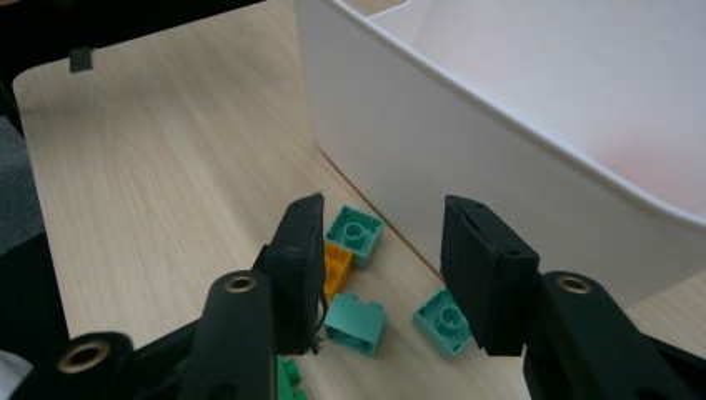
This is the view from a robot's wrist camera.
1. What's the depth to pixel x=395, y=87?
16.9 centimeters
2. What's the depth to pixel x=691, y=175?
23.4 centimeters
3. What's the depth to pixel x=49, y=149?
31.7 centimeters
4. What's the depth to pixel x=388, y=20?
29.9 centimeters
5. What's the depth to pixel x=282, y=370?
18.3 centimeters
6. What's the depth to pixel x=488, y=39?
31.2 centimeters
